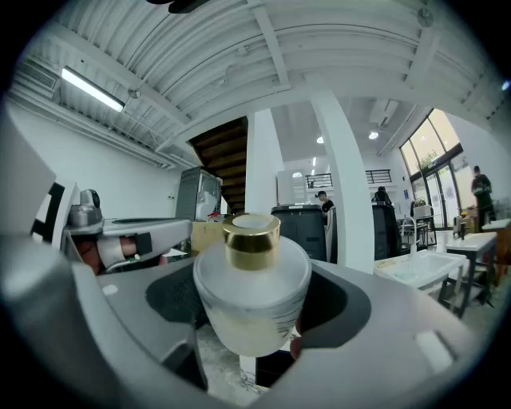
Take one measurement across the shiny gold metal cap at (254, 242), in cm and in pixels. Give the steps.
True size ≈ 2.7 cm
Endpoints: (224, 242), (278, 242)
Size in the image = 278 - 224 = 54 px
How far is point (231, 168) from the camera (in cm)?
254.8
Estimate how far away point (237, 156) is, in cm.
227.8
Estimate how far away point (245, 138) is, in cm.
201.5
